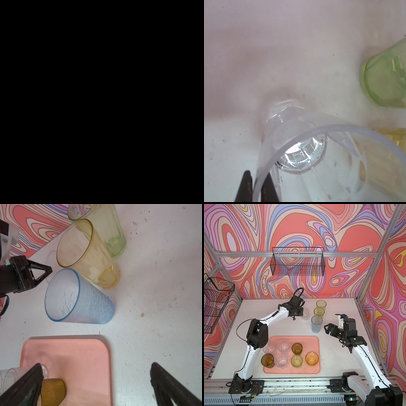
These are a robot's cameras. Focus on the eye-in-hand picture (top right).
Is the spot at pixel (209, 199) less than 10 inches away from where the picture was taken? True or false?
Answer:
true
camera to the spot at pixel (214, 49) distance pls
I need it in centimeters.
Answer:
15.2 centimeters
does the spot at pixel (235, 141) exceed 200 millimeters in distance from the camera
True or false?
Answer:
false
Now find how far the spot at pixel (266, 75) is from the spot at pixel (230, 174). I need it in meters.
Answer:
0.101 meters
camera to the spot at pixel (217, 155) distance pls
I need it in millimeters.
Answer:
149 millimeters
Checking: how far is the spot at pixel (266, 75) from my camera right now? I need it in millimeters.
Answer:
175 millimeters
